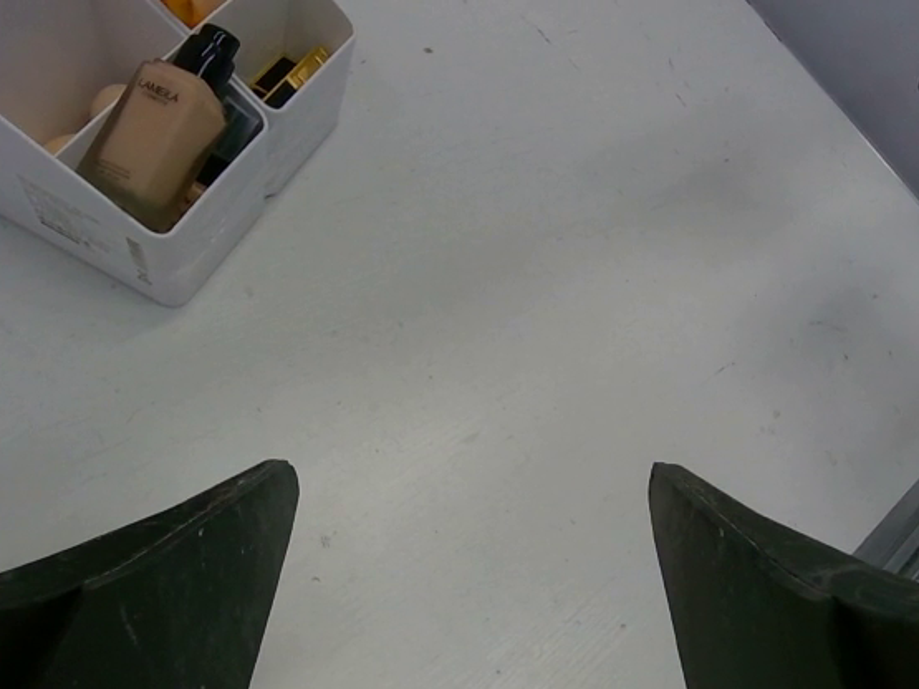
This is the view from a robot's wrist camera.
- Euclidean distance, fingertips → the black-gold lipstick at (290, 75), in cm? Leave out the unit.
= 32.7
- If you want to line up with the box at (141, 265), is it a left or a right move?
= left
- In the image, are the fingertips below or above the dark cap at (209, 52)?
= below
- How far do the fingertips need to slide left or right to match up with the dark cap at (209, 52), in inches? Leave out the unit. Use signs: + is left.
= 5.0
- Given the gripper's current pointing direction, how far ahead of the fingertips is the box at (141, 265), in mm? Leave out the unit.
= 170
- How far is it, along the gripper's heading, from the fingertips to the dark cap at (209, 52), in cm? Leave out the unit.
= 23.3
